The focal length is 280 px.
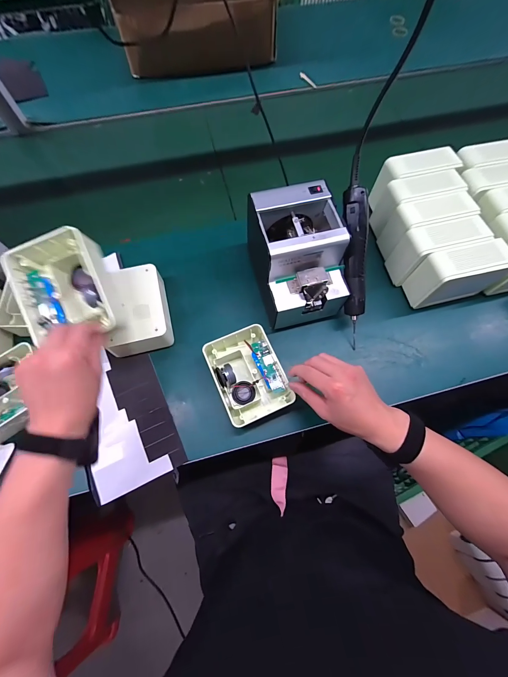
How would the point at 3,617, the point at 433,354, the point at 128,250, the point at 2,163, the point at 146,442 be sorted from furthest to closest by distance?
the point at 2,163
the point at 128,250
the point at 433,354
the point at 146,442
the point at 3,617

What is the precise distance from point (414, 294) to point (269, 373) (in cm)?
30.5

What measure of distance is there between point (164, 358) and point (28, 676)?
0.37m

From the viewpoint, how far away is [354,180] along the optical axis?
1.391ft

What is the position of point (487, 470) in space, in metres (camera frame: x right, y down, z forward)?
(0.277, 0.157, 0.329)

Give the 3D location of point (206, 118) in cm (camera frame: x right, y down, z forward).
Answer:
(-11.4, -52.3, 67.1)

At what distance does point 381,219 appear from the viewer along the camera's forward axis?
547 mm

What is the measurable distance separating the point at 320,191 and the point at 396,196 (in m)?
0.16

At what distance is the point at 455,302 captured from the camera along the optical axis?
0.54 meters

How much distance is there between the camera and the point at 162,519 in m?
1.00

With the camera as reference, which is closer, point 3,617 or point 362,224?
point 3,617

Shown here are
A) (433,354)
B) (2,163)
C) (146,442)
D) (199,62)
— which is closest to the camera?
(146,442)

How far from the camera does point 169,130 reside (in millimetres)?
702

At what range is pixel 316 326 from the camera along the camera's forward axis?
0.52m

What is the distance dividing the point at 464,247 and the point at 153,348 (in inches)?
21.04

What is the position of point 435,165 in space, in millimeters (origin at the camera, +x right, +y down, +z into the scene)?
(331, -316, 514)

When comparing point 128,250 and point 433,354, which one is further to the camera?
point 128,250

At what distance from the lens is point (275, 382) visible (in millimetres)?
453

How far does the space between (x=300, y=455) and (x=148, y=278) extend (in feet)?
1.57

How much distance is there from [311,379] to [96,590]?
0.97 m

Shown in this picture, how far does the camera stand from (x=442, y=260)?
446mm

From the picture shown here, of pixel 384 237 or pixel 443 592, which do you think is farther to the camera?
pixel 443 592

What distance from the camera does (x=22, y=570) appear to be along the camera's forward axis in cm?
26.7
